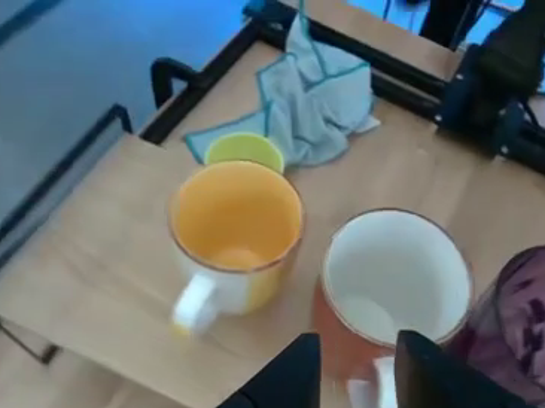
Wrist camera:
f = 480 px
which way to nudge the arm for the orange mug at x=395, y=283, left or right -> Right
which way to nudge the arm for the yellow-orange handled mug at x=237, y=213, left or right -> Left
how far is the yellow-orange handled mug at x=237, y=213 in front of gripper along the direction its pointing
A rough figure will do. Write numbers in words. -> Two hundred forty-four millimetres
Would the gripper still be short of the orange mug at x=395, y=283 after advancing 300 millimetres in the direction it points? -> No
